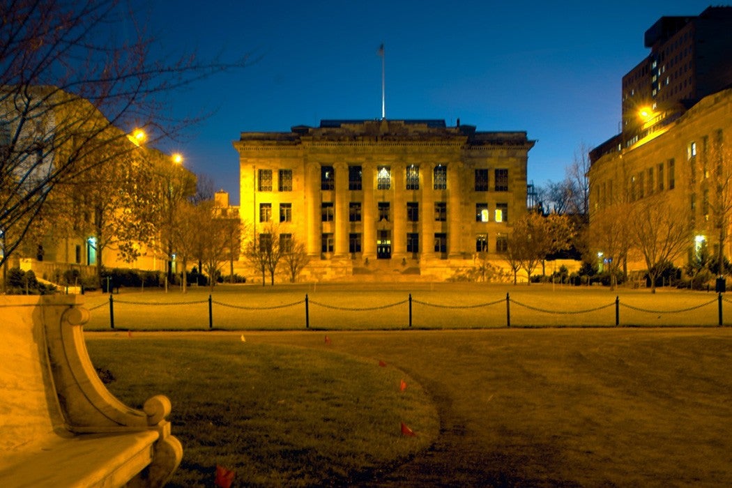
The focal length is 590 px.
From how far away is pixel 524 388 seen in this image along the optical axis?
1023cm

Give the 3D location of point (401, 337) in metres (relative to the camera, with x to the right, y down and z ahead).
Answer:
(1.03, 2.72, 17.22)

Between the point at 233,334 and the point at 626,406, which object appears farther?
the point at 233,334

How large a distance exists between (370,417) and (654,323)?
16.6 m

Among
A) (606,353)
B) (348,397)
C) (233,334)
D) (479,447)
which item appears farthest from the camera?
(233,334)

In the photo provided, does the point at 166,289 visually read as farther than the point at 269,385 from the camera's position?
Yes

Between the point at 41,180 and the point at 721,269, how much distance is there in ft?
147

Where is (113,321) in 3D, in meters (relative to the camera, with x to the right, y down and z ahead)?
(-8.96, 2.74, 20.94)

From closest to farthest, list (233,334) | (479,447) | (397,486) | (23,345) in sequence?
(23,345) < (397,486) < (479,447) < (233,334)

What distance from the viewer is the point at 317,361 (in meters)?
11.7

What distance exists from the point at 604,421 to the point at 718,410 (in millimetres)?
2108

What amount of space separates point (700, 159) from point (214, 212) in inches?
1712

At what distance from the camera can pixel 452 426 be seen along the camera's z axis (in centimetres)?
794

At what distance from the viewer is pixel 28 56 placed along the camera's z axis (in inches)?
246

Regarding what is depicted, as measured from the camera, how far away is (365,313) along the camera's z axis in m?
24.9

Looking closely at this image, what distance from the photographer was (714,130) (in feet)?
172

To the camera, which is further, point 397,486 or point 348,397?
point 348,397

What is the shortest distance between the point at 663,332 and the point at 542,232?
1515 inches

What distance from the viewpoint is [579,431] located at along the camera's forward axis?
7.62 m

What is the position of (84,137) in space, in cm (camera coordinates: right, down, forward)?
(-333, -126, 696)

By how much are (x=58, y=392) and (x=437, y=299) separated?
3021 centimetres

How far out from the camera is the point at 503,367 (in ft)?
39.8

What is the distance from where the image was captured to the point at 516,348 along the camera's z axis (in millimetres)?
14531
